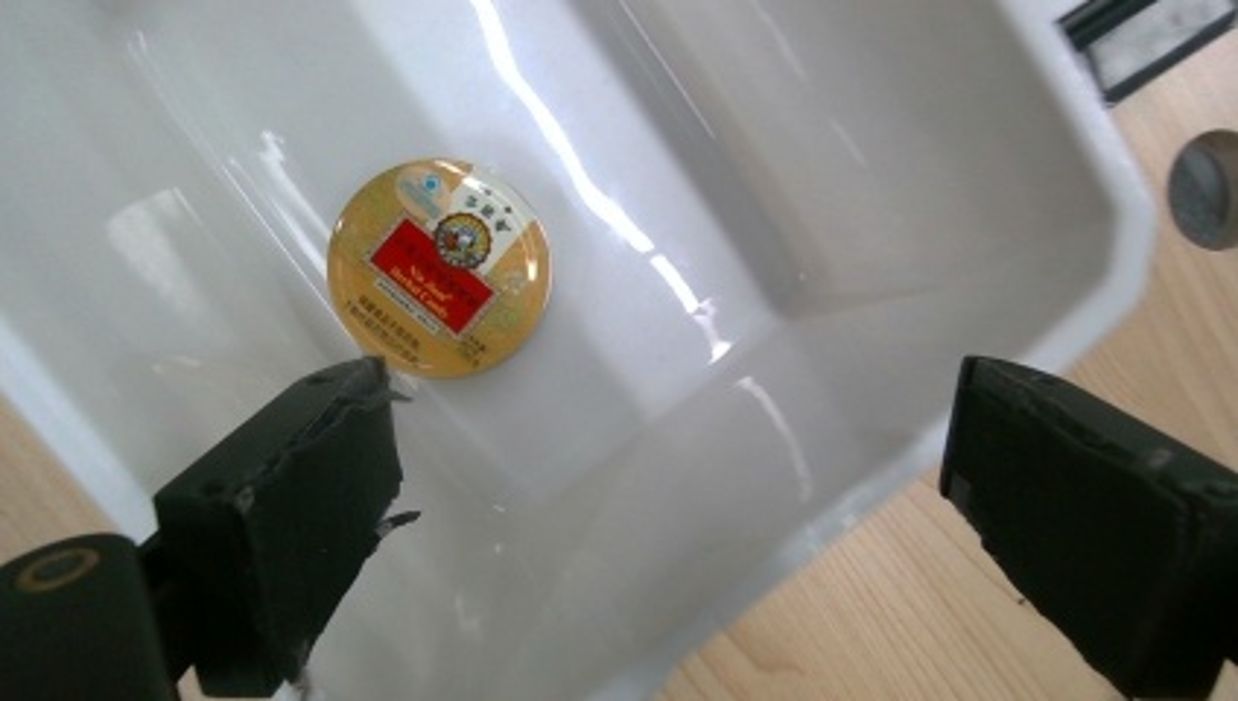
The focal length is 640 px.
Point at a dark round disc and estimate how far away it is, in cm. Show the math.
Position in the image: (1204, 185)
Edges: (1202, 132), (1202, 246)
Span in pixels = 246 − 132 = 114 px
Actual span ≈ 4.6 cm
Distance = focal length × actual span ÷ span in pixels = 640 × 4.6 ÷ 114 = 25.8 cm
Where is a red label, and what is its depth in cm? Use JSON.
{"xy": [439, 270], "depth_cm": 20.6}
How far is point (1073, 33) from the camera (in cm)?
24.3
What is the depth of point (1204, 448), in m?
0.260
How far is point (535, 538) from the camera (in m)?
0.219
